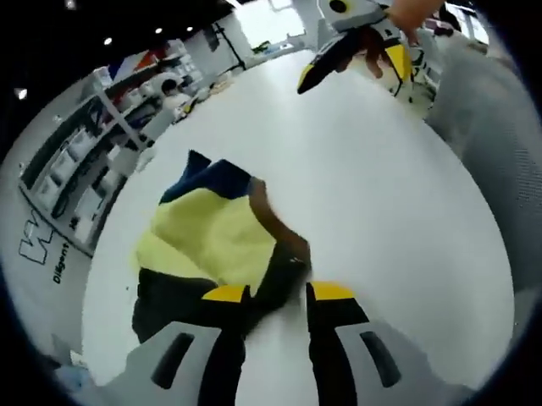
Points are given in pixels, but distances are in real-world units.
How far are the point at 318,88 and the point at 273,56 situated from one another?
2880mm

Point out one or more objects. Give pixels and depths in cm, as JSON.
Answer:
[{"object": "white table", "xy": [381, 186], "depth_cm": 17.3}, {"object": "crumpled garment", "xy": [216, 233], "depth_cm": 22.2}]

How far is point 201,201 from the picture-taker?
23.0cm

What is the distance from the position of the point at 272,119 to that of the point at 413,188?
319mm

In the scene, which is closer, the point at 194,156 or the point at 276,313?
the point at 276,313

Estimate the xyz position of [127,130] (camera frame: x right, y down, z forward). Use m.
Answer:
(-1.905, -0.932, 1.607)

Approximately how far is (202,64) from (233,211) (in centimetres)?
548.1

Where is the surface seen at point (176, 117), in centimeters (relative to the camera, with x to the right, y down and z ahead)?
(-64.6, -55.9, 96.8)

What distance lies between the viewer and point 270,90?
0.537 metres

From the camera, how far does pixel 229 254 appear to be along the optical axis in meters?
0.193

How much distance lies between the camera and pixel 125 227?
40.3cm

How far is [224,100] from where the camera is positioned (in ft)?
2.450

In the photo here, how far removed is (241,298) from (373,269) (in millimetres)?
111

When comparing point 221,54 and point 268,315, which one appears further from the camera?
point 221,54

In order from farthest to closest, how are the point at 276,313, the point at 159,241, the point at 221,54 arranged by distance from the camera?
the point at 221,54 → the point at 159,241 → the point at 276,313

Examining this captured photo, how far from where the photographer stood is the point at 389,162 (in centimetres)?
18.5

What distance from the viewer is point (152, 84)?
2059 mm

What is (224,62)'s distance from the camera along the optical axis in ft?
12.032
